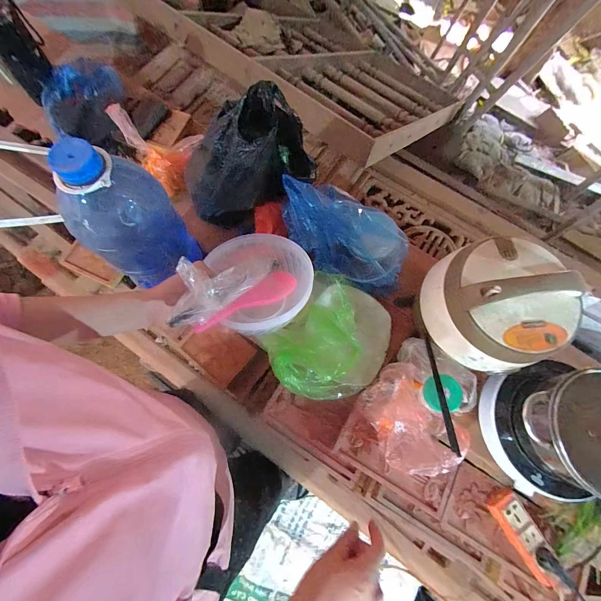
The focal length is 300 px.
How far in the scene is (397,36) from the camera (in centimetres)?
173.0

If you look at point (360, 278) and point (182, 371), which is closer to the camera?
point (360, 278)

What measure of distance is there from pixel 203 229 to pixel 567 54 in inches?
103.28

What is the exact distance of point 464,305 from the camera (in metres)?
0.503

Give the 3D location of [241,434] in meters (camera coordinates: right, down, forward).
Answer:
(-0.157, 0.354, 0.794)

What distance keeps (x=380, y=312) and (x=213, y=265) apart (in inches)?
15.11

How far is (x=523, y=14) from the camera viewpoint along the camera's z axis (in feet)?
4.398

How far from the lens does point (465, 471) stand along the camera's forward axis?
642mm

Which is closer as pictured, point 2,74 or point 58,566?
point 58,566

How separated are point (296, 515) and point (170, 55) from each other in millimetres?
1882

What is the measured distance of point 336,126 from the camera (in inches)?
41.44

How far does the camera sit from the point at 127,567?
0.705 ft

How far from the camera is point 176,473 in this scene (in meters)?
0.287

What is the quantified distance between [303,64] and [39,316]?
1390 millimetres

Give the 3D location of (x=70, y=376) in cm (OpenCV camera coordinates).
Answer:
(-19.6, 6.4, 25.5)

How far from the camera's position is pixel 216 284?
1.403ft

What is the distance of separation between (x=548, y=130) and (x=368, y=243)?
1927 millimetres

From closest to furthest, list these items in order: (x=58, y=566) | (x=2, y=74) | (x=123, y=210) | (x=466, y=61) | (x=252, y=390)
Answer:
(x=58, y=566)
(x=123, y=210)
(x=252, y=390)
(x=2, y=74)
(x=466, y=61)

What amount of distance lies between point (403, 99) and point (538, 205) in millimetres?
960

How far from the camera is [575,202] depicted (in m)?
1.620

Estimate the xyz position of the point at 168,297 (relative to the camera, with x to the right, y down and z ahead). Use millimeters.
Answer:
(-191, -5, 433)

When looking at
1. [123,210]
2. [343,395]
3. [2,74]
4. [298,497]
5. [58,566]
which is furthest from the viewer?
[298,497]

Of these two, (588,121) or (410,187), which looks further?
(588,121)
